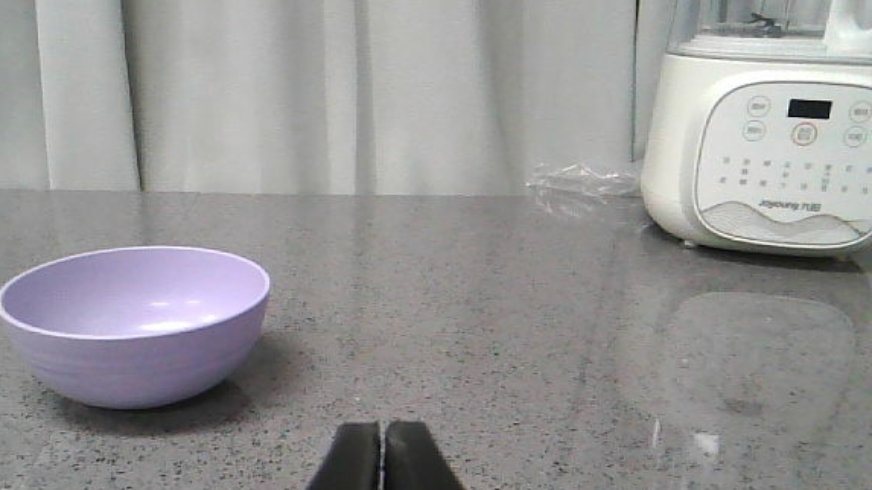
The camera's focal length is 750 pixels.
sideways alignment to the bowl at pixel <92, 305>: 16.3 cm to the left
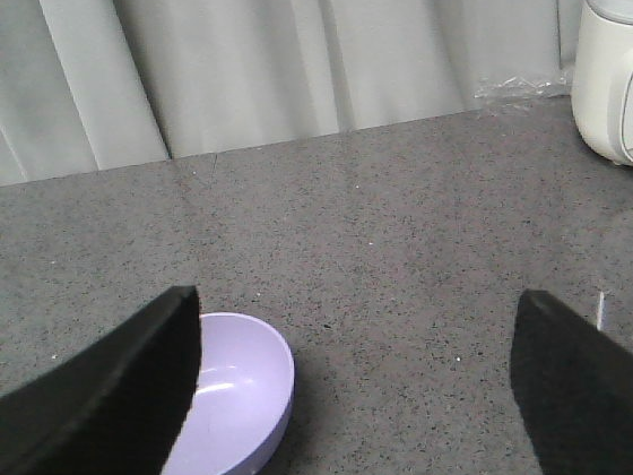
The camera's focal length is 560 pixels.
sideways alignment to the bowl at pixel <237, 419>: 8.4 cm to the left
